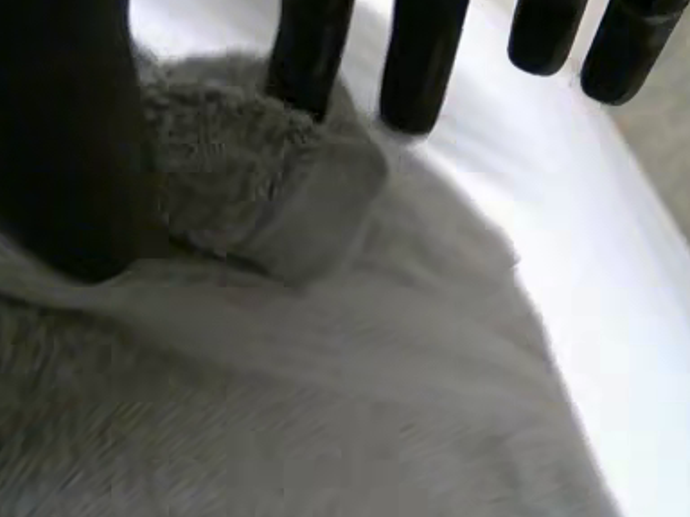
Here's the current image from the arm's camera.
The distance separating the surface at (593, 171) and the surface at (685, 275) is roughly 12.1cm.
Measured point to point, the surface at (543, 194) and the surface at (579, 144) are 17.2cm apart.
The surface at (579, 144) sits 59.5cm from the camera.
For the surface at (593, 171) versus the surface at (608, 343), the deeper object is the surface at (593, 171).
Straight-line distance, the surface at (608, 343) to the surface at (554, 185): 13.4cm.
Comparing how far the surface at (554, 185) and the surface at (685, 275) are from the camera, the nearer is the surface at (554, 185).
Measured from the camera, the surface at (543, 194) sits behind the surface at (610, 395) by 10.8cm.
